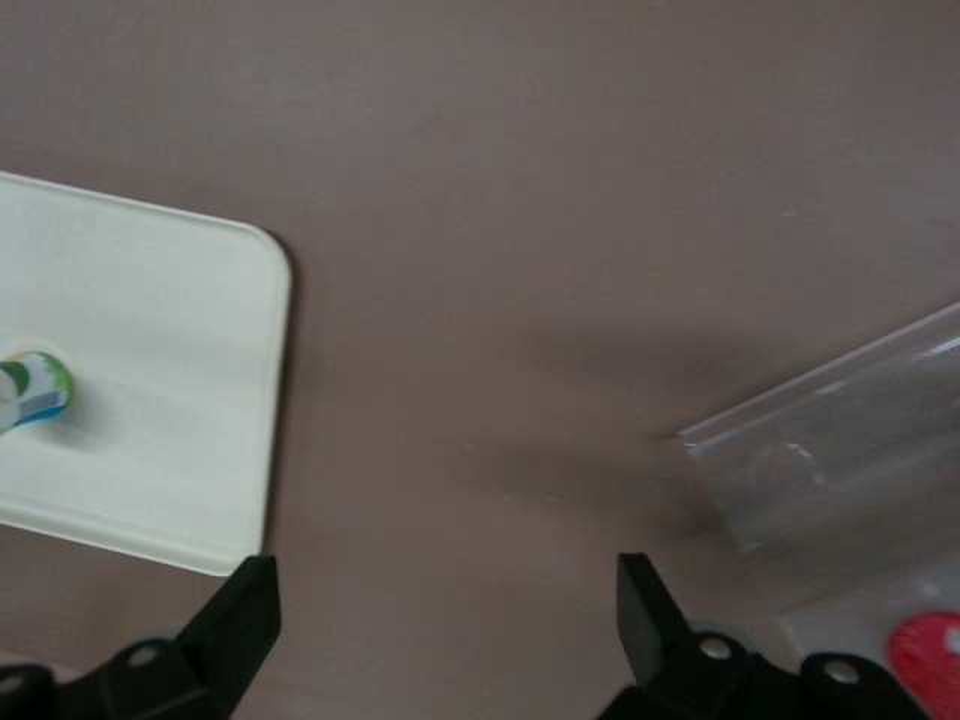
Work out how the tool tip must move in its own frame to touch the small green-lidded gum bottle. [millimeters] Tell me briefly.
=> The move is 306 millimetres to the left, 9 millimetres up and 245 millimetres forward.
